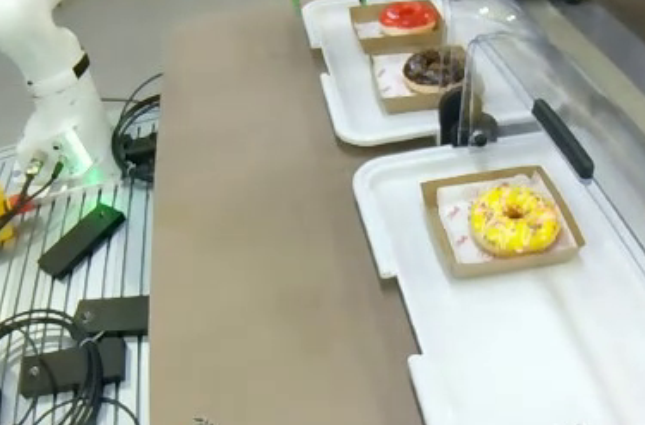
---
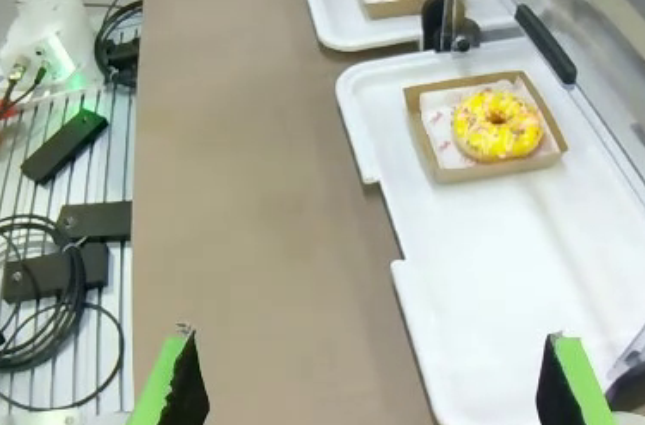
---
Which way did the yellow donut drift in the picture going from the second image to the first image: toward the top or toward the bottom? Toward the bottom.
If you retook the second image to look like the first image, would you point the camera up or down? Up.
